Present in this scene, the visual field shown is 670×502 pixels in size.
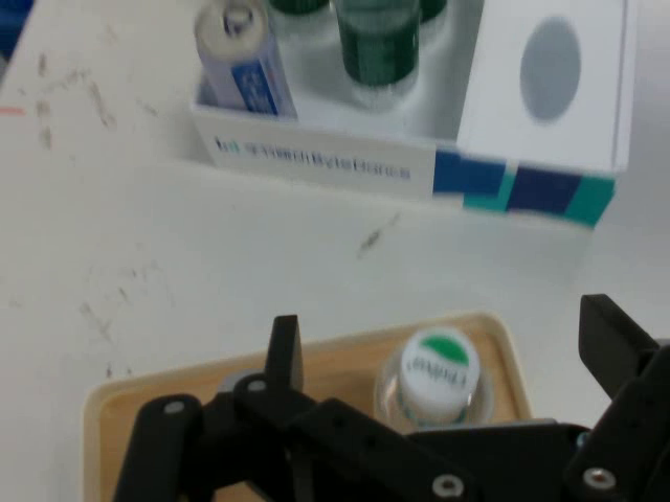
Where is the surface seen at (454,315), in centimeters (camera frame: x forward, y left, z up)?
(45.1, -8.5, -4.7)

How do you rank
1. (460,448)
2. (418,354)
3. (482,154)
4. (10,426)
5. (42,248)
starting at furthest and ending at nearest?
(42,248)
(10,426)
(482,154)
(418,354)
(460,448)

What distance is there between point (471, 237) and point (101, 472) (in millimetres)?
312

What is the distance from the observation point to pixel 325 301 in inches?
18.63

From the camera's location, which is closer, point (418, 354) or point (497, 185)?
point (418, 354)

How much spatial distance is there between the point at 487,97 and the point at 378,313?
170mm

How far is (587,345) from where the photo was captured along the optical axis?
17.7cm

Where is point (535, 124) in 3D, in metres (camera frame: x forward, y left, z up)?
(0.425, -0.133, 0.084)

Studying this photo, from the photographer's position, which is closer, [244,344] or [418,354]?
[418,354]

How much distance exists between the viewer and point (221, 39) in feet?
1.33

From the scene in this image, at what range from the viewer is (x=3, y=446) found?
0.46 meters

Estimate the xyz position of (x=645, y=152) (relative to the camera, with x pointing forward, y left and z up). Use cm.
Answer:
(49.4, -23.9, 7.6)

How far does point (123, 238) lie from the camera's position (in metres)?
0.51

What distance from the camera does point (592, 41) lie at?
1.462 feet

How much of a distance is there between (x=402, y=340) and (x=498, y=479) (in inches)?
13.64

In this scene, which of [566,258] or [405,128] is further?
[405,128]

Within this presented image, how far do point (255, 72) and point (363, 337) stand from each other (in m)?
0.19

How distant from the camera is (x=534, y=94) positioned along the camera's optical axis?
43.3 centimetres

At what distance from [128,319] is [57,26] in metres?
0.31

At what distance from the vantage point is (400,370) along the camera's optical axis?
0.839ft

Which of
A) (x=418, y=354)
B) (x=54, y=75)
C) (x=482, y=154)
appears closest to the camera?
(x=418, y=354)

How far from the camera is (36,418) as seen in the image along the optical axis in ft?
1.51

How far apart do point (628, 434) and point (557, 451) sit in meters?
0.01
